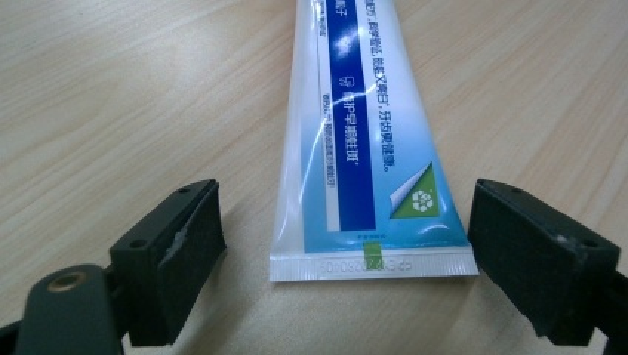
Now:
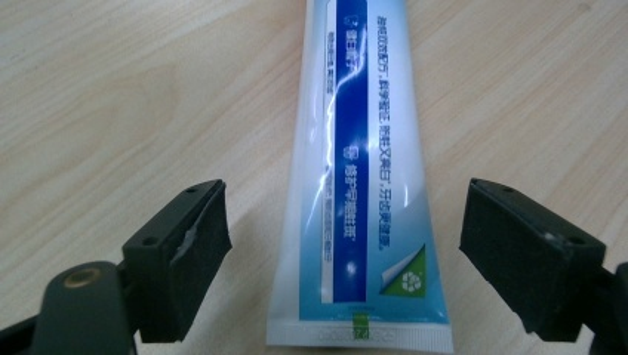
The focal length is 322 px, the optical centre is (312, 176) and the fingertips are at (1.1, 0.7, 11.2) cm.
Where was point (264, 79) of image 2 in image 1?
[260, 52]
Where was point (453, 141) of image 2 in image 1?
[447, 92]
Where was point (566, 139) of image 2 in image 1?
[557, 86]
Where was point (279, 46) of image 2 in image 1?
[273, 27]
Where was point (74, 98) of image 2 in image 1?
[78, 75]
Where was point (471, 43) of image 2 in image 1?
[452, 17]
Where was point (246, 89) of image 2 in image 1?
[243, 61]
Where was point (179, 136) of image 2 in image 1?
[179, 101]
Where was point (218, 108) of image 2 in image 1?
[217, 77]
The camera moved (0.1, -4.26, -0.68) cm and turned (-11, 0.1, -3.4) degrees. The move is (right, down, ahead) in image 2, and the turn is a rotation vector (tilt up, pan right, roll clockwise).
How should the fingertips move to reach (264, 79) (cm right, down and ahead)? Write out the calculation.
Match in image 1: (260, 52)
Lens distortion: small
With the camera's turn undone = (260, 52) rotated by (11, -0.1, 3.4) degrees = (264, -29)
Parallax in y = -29 - 79 = -108 px
Pixels from centre = -29 - 176 = -205 px
Depth = (focal length * move down - pixels from centre * move ahead) / parallax = (322 * (-4.26) - (-205) * (-0.68)) / (-108) = (-1371.72 - 139.4) / (-108) = -1511.12 / (-108) = 14.0 cm
Right of the camera = (x - centre x) * depth / focal length = (264 - 312) * 14.0 / 322 = -2.1 cm
Down from the camera = (y - centre y) * depth / focal length = (79 - 176) * 14.0 / 322 = -4.2 cm
From the fingertips = (right, down, depth) - fingertips = (-2.1, -4.2, 14.0) - (1.1, 0.7, 11.2) = (-3.2, -4.9, 2.8) cm
Between the fingers? no
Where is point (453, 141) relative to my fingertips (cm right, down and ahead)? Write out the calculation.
Match in image 1: (447, 92)
Lens distortion: small
With the camera's turn undone = (447, 92) rotated by (11, -0.1, 3.4) degrees = (463, 31)
Parallax in y = 31 - 141 = -110 px
Pixels from centre = 31 - 176 = -145 px
Depth = (focal length * move down - pixels from centre * move ahead) / parallax = (322 * (-4.26) - (-145) * (-0.68)) / (-110) = (-1371.72 - 98.6) / (-110) = -1470.32 / (-110) = 13.4 cm
Right of the camera = (x - centre x) * depth / focal length = (453 - 312) * 13.4 / 322 = 5.9 cm
Down from the camera = (y - centre y) * depth / focal length = (141 - 176) * 13.4 / 322 = -1.5 cm
From the fingertips = (right, down, depth) - fingertips = (5.9, -1.5, 13.4) - (1.1, 0.7, 11.2) = (4.8, -2.2, 2.2) cm
Between the fingers? no
